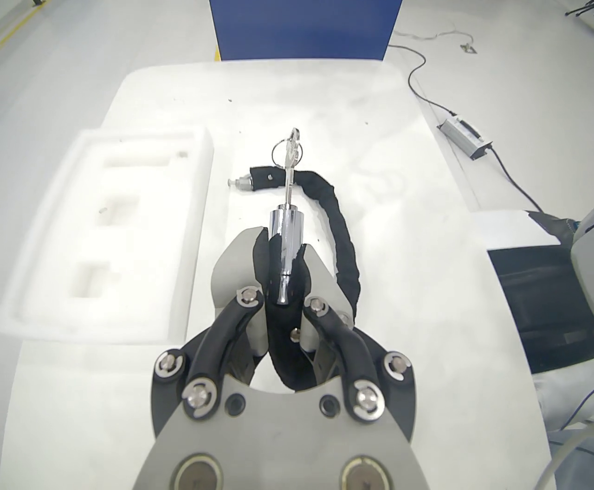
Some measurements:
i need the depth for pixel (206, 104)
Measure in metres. Roughly 0.407 metres from the viewpoint.
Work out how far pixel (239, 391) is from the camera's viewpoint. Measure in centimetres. Looks like 6.1 centimetres.
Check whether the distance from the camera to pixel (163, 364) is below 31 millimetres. No
